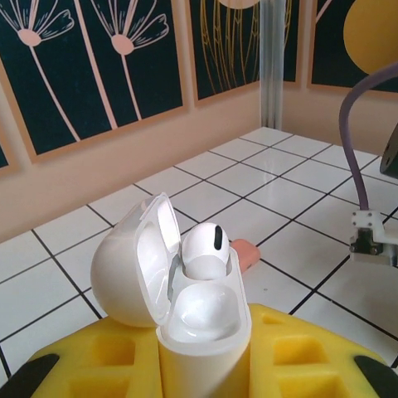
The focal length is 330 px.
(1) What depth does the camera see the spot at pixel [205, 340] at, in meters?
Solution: 0.07 m
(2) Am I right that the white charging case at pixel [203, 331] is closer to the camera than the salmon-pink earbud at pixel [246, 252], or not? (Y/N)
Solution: Y
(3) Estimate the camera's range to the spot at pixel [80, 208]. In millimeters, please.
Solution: 586 mm
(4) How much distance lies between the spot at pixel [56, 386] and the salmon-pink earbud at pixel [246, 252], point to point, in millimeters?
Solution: 376 mm
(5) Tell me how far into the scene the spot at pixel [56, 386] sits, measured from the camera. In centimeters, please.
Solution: 6 cm
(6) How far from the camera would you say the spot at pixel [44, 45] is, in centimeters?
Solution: 48 cm
